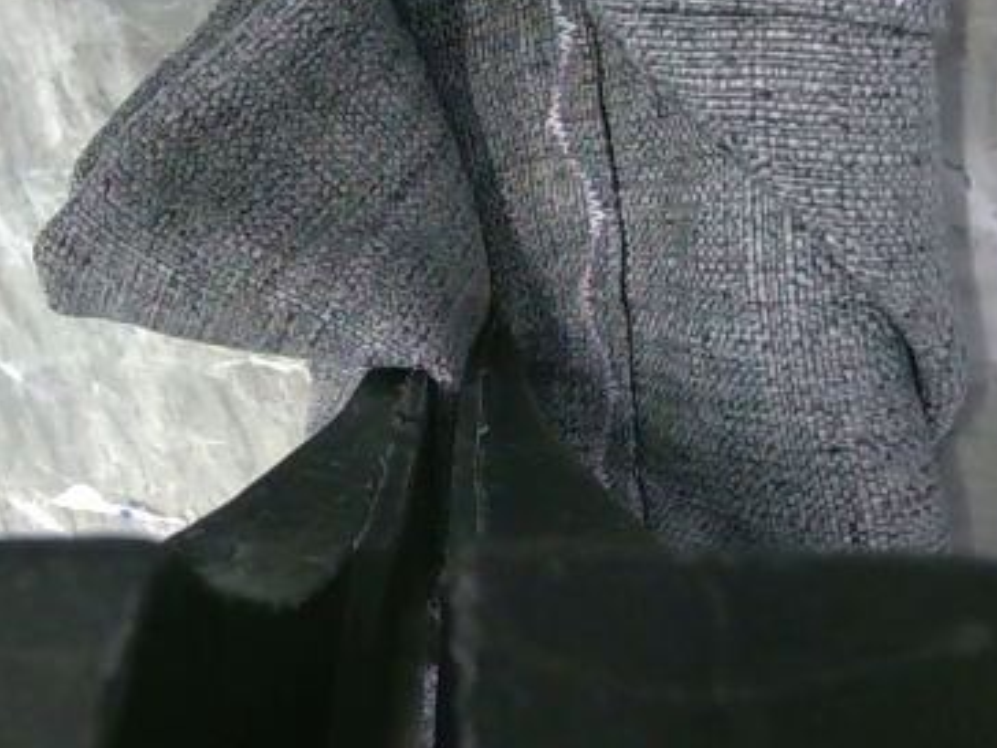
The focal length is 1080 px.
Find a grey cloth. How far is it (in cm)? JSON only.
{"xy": [565, 47], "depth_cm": 13.2}
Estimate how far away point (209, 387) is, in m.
0.205
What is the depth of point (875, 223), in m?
0.106
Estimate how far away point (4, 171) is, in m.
0.229
